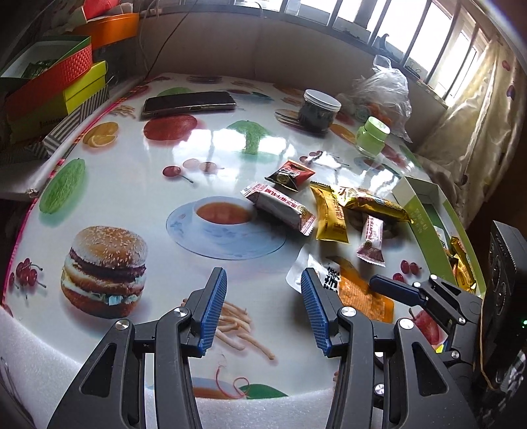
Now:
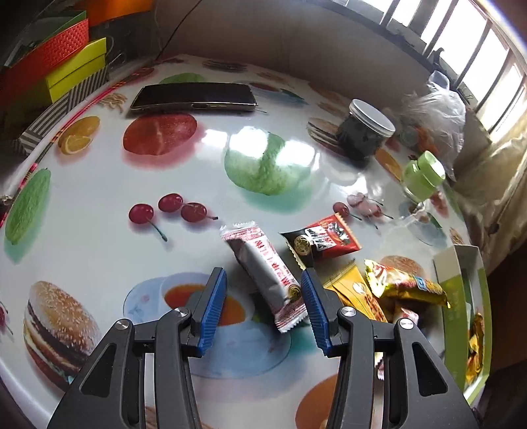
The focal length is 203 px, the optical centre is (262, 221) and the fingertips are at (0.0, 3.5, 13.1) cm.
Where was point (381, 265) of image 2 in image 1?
[343, 187]
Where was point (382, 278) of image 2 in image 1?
[344, 194]
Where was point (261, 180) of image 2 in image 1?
[247, 147]
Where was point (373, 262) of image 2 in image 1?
[336, 186]
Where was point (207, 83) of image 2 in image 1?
[196, 92]
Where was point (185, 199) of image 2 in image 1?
[200, 160]
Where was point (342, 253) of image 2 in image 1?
[307, 177]
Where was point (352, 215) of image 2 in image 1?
[314, 163]
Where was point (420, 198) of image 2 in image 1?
[372, 153]
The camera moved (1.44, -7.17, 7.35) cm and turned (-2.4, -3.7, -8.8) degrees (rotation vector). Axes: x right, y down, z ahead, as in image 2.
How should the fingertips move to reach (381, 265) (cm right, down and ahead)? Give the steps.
In image 1: (343, 187)
Lens distortion: too large to triangulate
Depth by eye ≈ 14.6 cm
Right of the camera ≈ 10.0 cm
Down from the camera ≈ 3.7 cm
Offset = (right, down, depth) - fingertips = (10.0, 3.7, 14.6) - (0.0, 3.5, 13.1) = (10.0, 0.2, 1.5) cm
Between the fingers? no
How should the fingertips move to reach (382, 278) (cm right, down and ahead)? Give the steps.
In image 1: (344, 194)
Lens distortion: too large to triangulate
Depth by eye ≈ 13.6 cm
Right of the camera ≈ 9.5 cm
Down from the camera ≈ 4.5 cm
Offset = (right, down, depth) - fingertips = (9.5, 4.5, 13.6) - (0.0, 3.5, 13.1) = (9.5, 1.0, 0.5) cm
Between the fingers? no
